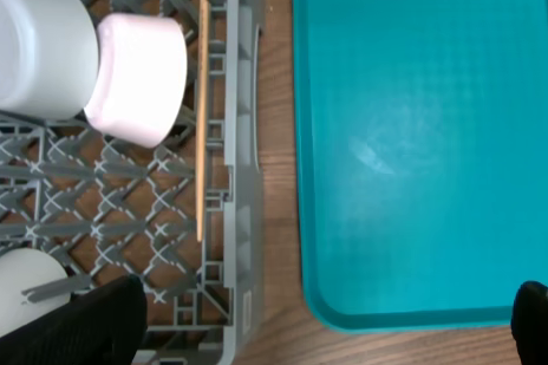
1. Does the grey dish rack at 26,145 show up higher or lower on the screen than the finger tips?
higher
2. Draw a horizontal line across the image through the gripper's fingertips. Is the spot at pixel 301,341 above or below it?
below
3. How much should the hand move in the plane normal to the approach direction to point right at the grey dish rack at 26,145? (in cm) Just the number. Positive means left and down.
[+31.1, +8.6]
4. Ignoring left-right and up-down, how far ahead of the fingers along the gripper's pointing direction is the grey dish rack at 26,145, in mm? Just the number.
284
